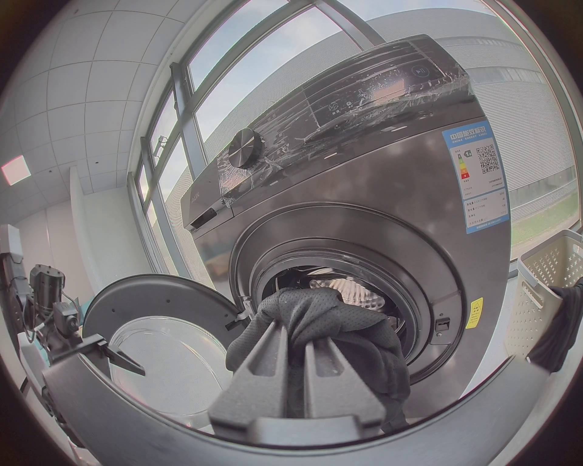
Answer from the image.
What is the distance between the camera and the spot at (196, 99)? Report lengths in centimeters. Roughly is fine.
Approx. 109 cm

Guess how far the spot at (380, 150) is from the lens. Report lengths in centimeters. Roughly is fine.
Approx. 14 cm

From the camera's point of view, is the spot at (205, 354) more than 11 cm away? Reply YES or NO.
YES

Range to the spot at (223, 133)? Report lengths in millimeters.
Approx. 1113 mm

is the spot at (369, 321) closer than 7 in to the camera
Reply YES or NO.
YES

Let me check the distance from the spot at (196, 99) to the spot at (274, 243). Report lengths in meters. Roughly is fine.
Approx. 1.79 m

